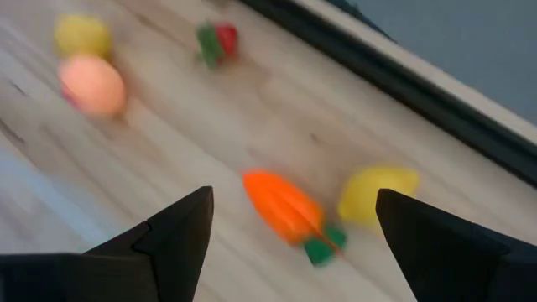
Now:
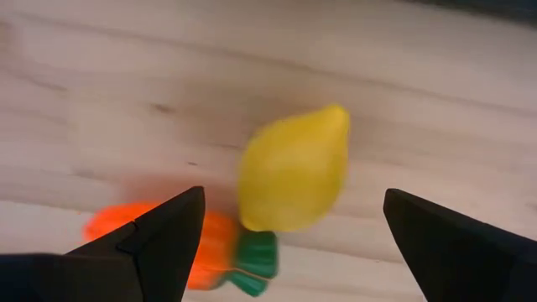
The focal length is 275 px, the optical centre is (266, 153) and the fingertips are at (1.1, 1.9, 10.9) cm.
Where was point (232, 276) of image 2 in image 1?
[314, 240]
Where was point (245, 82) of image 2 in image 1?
[364, 144]
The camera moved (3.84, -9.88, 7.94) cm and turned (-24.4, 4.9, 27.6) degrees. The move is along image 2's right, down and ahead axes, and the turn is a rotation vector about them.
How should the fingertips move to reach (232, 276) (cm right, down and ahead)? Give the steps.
Same point in image 1: (314, 240)
Lens distortion: small
With the camera's turn undone = (314, 240) rotated by (24.4, -4.9, -27.6) degrees = (296, 99)
Shift in y = 99 - 276 = -177 px
Pixels from centre = 99 - 153 = -54 px
Depth = (focal length * move down - pixels from centre * move ahead) / shift = (275 * (-9.88) - (-54) * 7.94) / (-177) = (-2717 - (-428.76)) / (-177) = -2288.24 / (-177) = 12.9 cm
Right of the camera = (x - centre x) * depth / focal length = (232 - 266) * 12.9 / 275 = -1.6 cm
Down from the camera = (y - centre y) * depth / focal length = (276 - 153) * 12.9 / 275 = 5.8 cm
Offset = (right, down, depth) - fingertips = (-1.6, 5.8, 12.9) - (1.1, 1.9, 10.9) = (-2.7, 3.9, 2.0) cm
Between the fingers? no
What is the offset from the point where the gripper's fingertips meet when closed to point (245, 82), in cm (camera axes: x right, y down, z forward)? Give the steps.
Same point in image 1: (364, 144)
Lens distortion: small
With the camera's turn undone = (364, 144) rotated by (24.4, -4.9, -27.6) degrees = (304, -23)
Shift in y = -23 - 82 = -105 px
Pixels from centre = -23 - 153 = -176 px
Depth = (focal length * move down - pixels from centre * move ahead) / shift = (275 * (-9.88) - (-176) * 7.94) / (-105) = (-2717 - (-1397.44)) / (-105) = -1319.56 / (-105) = 12.6 cm
Right of the camera = (x - centre x) * depth / focal length = (245 - 266) * 12.6 / 275 = -1.0 cm
Down from the camera = (y - centre y) * depth / focal length = (82 - 153) * 12.6 / 275 = -3.3 cm
Offset = (right, down, depth) - fingertips = (-1.0, -3.3, 12.6) - (1.1, 1.9, 10.9) = (-2.1, -5.2, 1.7) cm
Between the fingers? no
